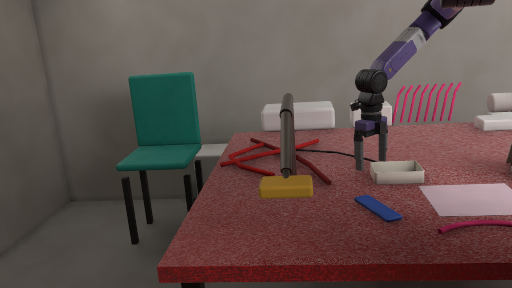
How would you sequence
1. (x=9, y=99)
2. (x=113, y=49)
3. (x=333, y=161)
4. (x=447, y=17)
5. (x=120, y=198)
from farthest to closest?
(x=120, y=198) > (x=113, y=49) > (x=9, y=99) > (x=333, y=161) > (x=447, y=17)

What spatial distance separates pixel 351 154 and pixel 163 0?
1932 millimetres

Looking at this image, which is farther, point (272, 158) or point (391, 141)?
point (391, 141)

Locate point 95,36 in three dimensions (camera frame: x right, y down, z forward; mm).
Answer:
(-1207, -808, 3302)

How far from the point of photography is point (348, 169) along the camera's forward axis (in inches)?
72.60

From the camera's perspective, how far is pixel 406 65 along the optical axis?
314.5cm

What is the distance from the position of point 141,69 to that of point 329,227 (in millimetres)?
2416

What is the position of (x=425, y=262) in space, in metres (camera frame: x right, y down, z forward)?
(0.433, 0.303, 1.121)

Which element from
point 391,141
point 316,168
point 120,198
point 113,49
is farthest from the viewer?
point 120,198

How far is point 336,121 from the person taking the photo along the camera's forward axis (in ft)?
10.835

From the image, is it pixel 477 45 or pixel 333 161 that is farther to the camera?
pixel 477 45

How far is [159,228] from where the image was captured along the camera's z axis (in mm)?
3083

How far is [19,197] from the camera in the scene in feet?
10.011

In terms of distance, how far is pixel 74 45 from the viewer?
3.336 metres

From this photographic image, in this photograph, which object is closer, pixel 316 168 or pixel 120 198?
pixel 316 168

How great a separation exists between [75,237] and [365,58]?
2.399 metres

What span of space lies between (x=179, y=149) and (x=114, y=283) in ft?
3.008

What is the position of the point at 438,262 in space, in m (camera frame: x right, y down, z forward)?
(0.464, 0.301, 1.117)

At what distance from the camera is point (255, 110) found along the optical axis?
333.9 cm

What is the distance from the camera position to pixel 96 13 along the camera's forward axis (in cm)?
325.4

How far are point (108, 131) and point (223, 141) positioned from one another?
3.042 feet

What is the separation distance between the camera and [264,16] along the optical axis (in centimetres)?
314.6

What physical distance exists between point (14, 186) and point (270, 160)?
78.05 inches
